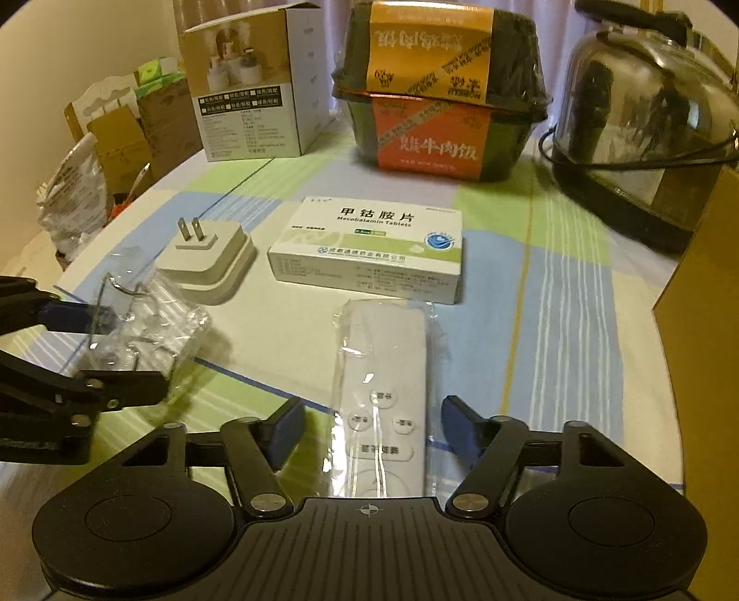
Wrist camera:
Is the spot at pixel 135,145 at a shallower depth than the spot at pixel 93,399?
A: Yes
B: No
B
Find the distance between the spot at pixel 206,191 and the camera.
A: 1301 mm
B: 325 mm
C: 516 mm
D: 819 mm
B
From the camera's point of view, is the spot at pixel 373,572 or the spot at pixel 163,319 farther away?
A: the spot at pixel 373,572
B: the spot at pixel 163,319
B
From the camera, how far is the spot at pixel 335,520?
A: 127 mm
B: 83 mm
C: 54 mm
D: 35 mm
C
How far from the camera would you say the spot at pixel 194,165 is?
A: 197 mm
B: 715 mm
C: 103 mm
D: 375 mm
D
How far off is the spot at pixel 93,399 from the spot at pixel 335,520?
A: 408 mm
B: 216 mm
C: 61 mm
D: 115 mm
D
